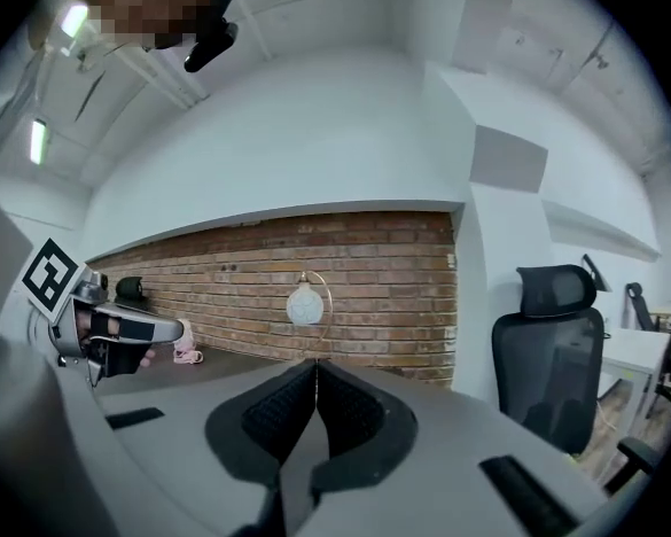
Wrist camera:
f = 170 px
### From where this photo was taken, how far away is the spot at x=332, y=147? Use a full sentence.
The image puts the spot at x=332, y=147 at a depth of 675 mm.

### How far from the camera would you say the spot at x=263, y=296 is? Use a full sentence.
The image puts the spot at x=263, y=296 at a depth of 771 mm.

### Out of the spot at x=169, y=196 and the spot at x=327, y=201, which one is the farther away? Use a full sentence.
Between the spot at x=327, y=201 and the spot at x=169, y=196, the one that lies farther from the camera is the spot at x=169, y=196.

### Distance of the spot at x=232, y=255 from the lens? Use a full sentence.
The spot at x=232, y=255 lies at roughly 821 mm from the camera.

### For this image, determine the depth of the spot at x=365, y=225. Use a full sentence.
Relative to the camera, the spot at x=365, y=225 sits at a depth of 759 mm.

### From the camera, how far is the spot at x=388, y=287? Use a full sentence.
The spot at x=388, y=287 has a depth from the camera of 713 mm.

